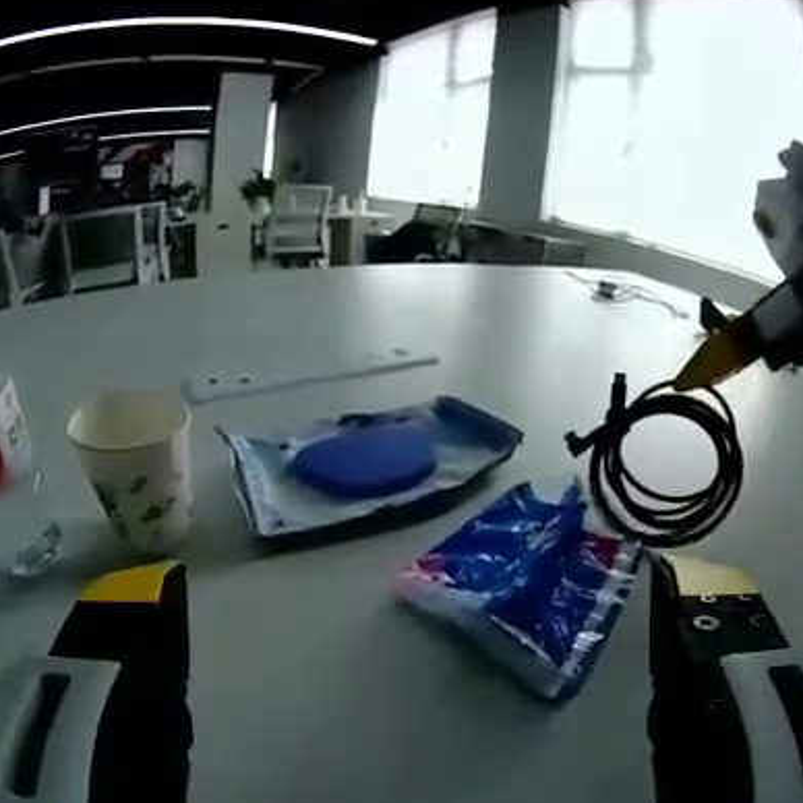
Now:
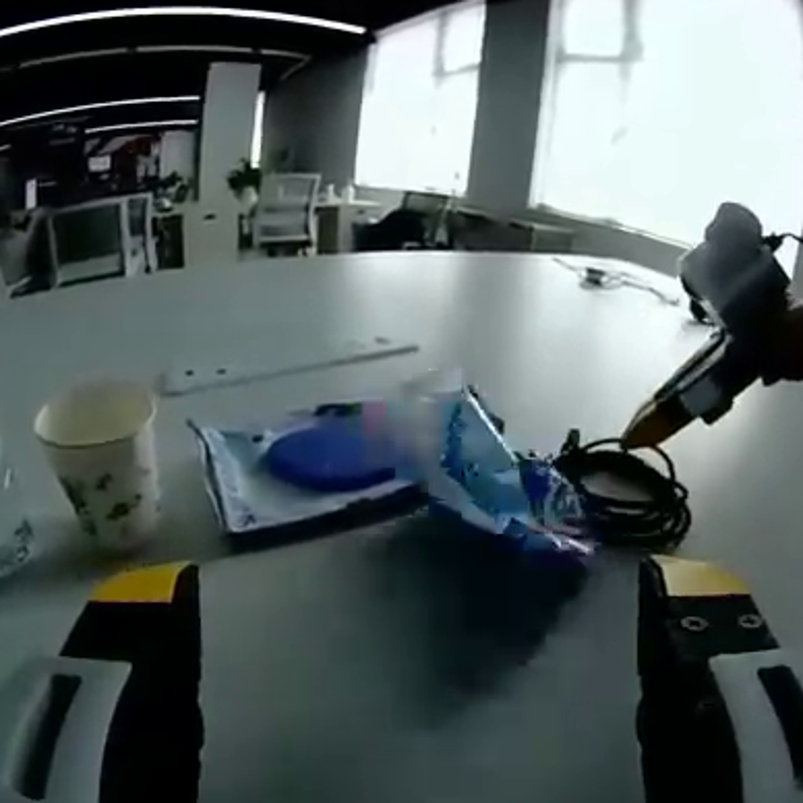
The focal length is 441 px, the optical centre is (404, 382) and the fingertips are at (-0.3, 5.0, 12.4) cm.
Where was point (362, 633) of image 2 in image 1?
[386, 636]
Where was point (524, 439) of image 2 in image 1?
[539, 450]
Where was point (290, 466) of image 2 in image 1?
[317, 473]
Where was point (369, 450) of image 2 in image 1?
[392, 458]
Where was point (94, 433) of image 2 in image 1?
[129, 438]
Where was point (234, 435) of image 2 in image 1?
[260, 443]
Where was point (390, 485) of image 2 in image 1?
[413, 492]
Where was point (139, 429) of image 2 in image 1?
[174, 435]
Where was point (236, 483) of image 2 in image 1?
[265, 489]
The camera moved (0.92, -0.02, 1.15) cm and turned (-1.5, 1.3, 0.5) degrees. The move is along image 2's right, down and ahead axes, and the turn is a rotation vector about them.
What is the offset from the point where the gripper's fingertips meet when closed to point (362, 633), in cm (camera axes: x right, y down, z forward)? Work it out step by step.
Match in image 1: (386, 636)
Lens distortion: too large to triangulate
Estimated depth: about 18.5 cm
Right of the camera: about -2.0 cm
Down from the camera: about 11.9 cm
Offset = (right, down, depth) - fingertips = (-2.0, 11.9, 18.5) - (-0.3, 5.0, 12.4) = (-1.7, 6.9, 6.1) cm
Would the fingertips close on that exact spot? no
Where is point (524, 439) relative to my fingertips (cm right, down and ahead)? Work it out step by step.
Match in image 1: (539, 450)
Lens distortion: small
Corrected for the turn = (539, 450) rotated by (1.5, -1.3, -0.5) degrees = (528, 437)
Parallax in x = 528 - 524 = 4 px, too small to triangulate
Estimated depth: about 35.7 cm
Right of the camera: about 10.0 cm
Down from the camera: about 4.7 cm
Offset = (right, down, depth) - fingertips = (10.0, 4.7, 35.7) - (-0.3, 5.0, 12.4) = (10.3, -0.3, 23.3) cm
Would the fingertips close on that exact spot? no
